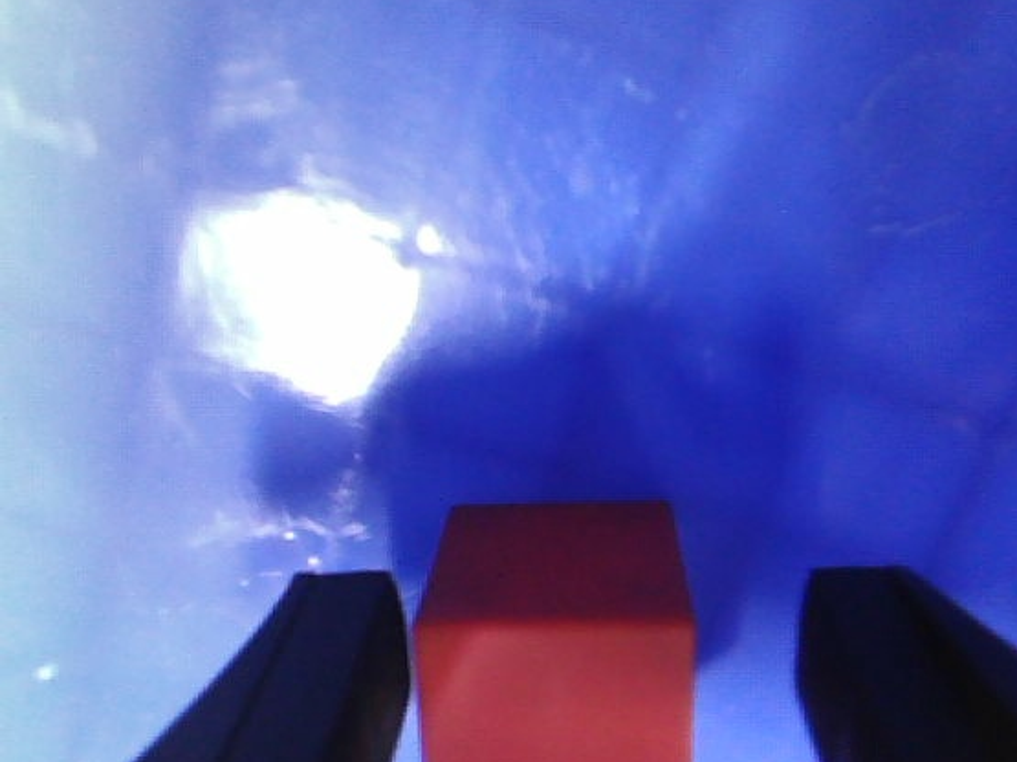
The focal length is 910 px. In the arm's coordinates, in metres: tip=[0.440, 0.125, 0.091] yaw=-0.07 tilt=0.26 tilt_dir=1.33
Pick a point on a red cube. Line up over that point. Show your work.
Red cube: at (556, 696)
Going straight down, the gripper lands at: (585, 616)
Error right in the picture: about -0.003 m
Error up in the picture: about -0.009 m
Picture right, in the arm's axes = (cos(yaw), sin(yaw)) = (cos(-0.07), sin(-0.07)) = (0.998, -0.070)
Picture up, in the arm's axes = (-sin(yaw), cos(yaw)) = (0.070, 0.998)
Move = error right * picture right + error up * picture up = -0.003 * (0.998, -0.070) + (-0.009) * (0.070, 0.998) = (-0.004, -0.009) m
Goal = tip + move = (0.440, 0.125) + (-0.004, -0.009) = (0.436, 0.116) m
Length of the move = sqrt((-0.004)^2 + (-0.009)^2) = 0.010 m
Lined up before moving (within 0.02 m)? 0.010 < 0.02, so yes
